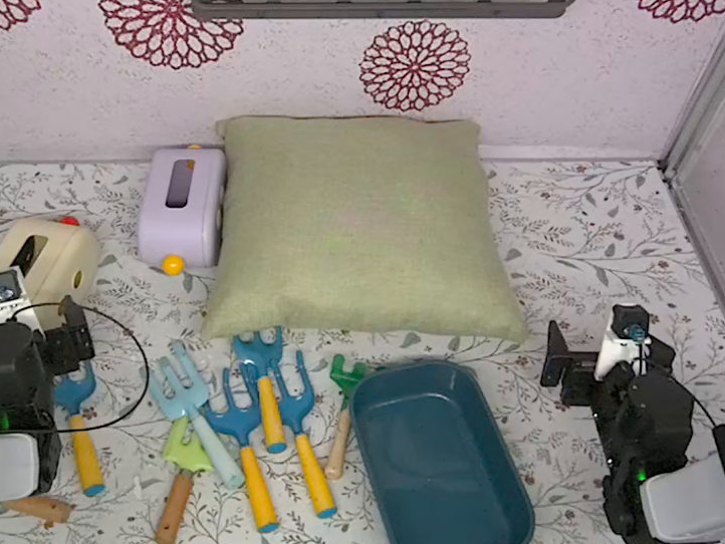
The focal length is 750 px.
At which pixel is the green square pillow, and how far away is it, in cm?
(350, 223), 98.2 cm
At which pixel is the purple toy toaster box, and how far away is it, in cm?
(181, 226), 104.8 cm
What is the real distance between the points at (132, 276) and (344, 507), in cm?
44.7
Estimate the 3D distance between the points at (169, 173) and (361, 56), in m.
0.34
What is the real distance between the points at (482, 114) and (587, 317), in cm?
37.5
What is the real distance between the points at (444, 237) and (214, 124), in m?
0.45
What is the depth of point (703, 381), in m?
0.99
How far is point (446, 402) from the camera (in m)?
0.96
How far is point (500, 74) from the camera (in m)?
1.16
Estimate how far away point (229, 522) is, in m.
0.87
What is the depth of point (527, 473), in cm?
91.1
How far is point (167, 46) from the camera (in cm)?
111.8
